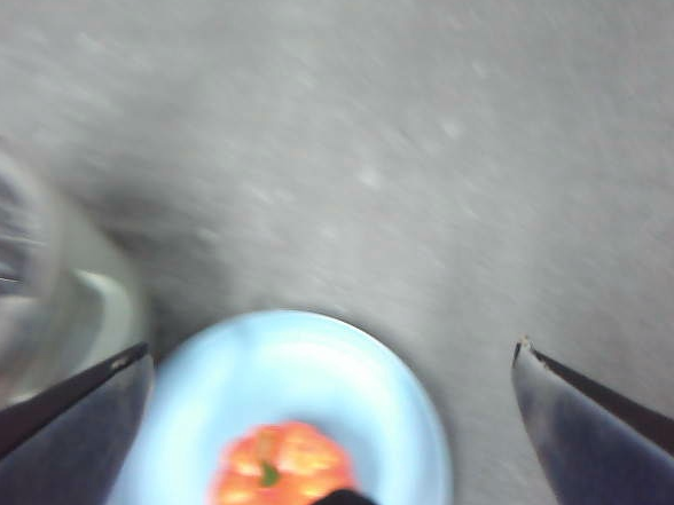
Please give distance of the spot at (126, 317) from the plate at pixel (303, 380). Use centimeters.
Best guess: 13.4 cm.
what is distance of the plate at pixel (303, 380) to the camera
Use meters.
It's about 0.351 m away.
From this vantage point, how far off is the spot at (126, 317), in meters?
0.261 m or so.
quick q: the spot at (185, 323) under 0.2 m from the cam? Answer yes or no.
no
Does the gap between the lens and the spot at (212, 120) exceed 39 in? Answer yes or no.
no
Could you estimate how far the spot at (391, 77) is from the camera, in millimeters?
About 509 mm from the camera.
